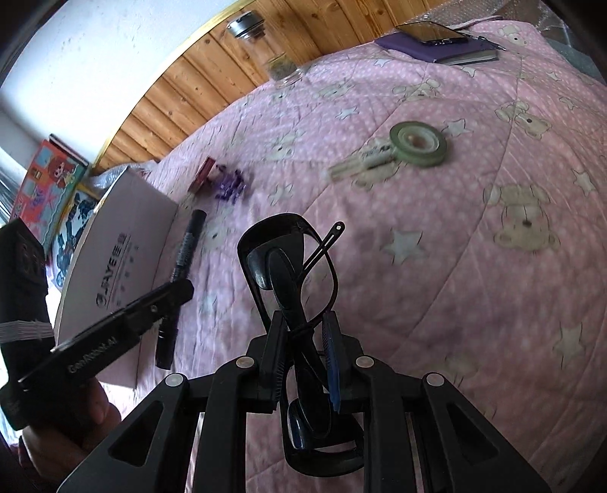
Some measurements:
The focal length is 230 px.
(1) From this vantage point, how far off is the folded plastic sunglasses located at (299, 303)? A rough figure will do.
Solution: 116 millimetres
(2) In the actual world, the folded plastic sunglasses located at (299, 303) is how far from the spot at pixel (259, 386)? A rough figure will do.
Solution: 52 millimetres
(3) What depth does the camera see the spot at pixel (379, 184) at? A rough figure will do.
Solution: 165 millimetres
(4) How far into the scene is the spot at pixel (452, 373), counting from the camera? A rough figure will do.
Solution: 91 millimetres
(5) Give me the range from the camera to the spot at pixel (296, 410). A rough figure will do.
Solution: 95 millimetres
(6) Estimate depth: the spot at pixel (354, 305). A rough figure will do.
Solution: 136 millimetres
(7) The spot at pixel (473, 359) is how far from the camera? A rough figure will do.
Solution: 88 millimetres
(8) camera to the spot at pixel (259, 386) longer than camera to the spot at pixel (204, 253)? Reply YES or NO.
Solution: NO
